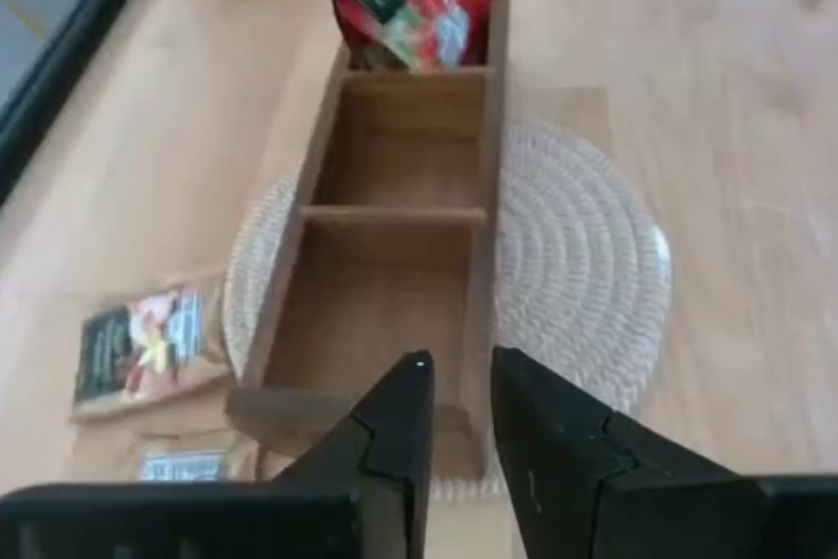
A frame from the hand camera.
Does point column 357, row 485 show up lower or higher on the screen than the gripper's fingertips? lower
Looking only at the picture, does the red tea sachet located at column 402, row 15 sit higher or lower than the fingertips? higher
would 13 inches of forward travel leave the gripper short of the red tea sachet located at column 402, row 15 no
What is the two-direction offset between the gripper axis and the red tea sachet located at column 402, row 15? 0.5 inches left and 3.2 inches up
